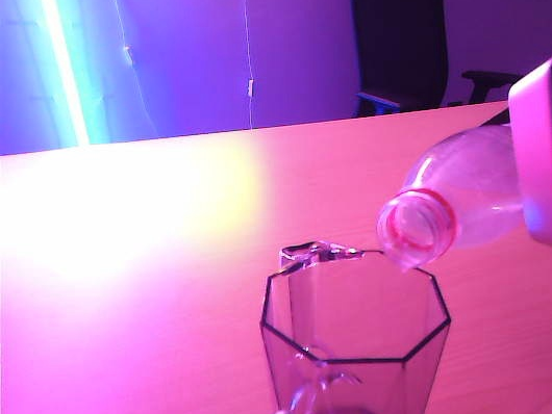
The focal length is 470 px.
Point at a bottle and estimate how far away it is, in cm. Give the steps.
Position in the image: (459, 196)
Opposite edges: (432, 148), (466, 247)
Size in pixels = √((466 - 432)² + (247 - 148)²) = 105 px
Real size ≈ 5.0 cm
Depth = focal length · real size / size in pixels = 470 · 5.0 / 105 = 22.4 cm
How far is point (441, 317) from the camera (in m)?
0.19
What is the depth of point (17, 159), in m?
0.60
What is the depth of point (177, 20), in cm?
163.0
